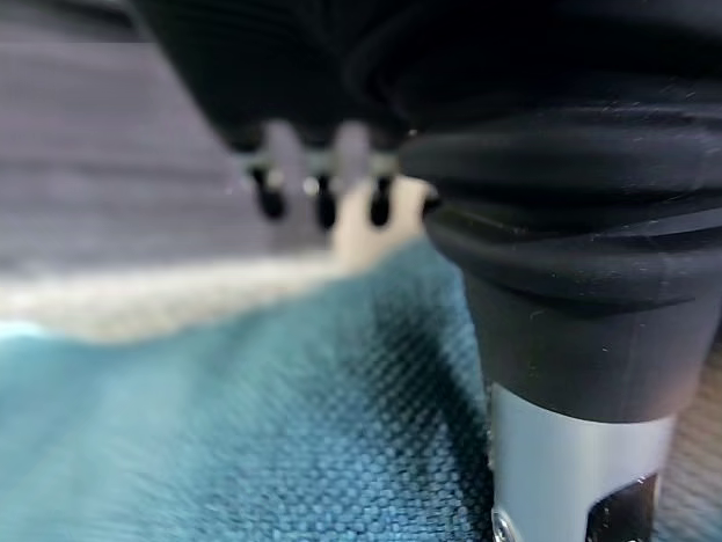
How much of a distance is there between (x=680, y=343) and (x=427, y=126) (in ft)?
0.203

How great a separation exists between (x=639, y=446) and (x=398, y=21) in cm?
9.3

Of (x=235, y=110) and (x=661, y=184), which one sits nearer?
(x=661, y=184)

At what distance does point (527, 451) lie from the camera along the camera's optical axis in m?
0.078

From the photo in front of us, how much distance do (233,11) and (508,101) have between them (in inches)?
2.97

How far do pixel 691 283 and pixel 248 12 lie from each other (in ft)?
0.369

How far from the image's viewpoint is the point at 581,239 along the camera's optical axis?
0.061 meters

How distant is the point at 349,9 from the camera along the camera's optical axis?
73mm

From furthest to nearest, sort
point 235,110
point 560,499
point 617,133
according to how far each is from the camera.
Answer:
1. point 235,110
2. point 560,499
3. point 617,133

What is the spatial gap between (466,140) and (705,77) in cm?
3.9

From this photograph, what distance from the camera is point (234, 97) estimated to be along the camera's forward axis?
135mm

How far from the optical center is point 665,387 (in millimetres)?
65

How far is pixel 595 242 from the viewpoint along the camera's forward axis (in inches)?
2.38

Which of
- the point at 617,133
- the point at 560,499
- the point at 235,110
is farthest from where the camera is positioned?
the point at 235,110

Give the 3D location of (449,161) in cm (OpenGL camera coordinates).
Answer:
(1.7, 2.0, -6.9)

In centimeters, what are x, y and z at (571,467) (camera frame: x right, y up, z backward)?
(4.4, -4.1, -7.3)

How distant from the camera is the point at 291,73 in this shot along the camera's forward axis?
0.404 feet

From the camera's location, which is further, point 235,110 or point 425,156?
point 235,110

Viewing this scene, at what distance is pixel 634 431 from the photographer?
0.069 metres

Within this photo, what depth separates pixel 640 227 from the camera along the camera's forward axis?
6.1cm

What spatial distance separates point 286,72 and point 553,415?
0.123 metres

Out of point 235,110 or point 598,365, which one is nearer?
point 598,365

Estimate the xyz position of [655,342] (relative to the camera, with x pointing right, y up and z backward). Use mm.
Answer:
(52, -13, -63)
